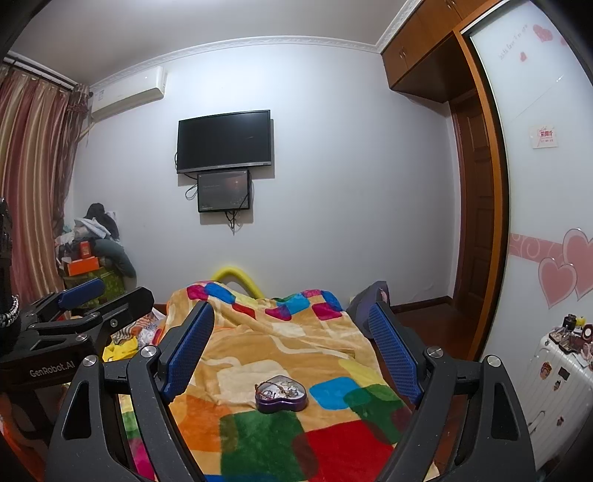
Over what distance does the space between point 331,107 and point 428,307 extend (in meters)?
2.02

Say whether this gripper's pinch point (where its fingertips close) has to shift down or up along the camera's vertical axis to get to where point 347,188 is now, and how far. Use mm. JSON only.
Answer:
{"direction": "up", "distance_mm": 473}

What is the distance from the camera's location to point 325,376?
46.4 cm

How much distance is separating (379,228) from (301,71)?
57.95 inches

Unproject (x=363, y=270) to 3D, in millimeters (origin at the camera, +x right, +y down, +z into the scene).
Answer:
(603, 205, 1794)

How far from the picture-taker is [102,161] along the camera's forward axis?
1.50m

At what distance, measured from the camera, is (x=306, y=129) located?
1.59 metres

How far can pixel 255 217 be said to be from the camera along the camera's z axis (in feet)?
5.52

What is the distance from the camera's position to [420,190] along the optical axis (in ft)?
5.63

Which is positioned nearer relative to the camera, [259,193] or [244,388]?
[244,388]

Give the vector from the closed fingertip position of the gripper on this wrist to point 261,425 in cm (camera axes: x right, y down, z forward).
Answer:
(-5.1, 29.4, 19.5)

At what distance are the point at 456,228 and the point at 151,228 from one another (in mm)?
2743

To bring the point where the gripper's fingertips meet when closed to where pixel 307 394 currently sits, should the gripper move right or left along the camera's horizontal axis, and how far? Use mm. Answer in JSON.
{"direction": "right", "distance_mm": 35}

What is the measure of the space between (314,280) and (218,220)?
0.87m

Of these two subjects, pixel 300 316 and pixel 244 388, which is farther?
pixel 300 316

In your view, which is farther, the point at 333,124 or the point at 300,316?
the point at 333,124

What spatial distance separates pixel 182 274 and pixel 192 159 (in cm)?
91.1

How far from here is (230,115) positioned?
4.838 feet

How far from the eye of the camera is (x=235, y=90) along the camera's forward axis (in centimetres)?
150.7

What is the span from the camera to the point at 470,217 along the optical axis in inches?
61.32

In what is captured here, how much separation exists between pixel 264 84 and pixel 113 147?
57.81 inches

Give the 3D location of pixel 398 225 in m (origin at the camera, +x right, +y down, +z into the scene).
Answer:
(0.909, -0.166, 1.752)

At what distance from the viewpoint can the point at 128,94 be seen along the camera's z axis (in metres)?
1.30

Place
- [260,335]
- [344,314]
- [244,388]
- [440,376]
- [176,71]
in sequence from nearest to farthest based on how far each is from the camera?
[440,376]
[244,388]
[260,335]
[344,314]
[176,71]

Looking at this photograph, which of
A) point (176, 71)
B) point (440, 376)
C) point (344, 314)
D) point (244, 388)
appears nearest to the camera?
point (440, 376)

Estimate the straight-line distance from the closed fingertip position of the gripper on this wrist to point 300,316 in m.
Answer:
0.86

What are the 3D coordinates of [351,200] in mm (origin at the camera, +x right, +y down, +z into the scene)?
(481, -344, 1698)
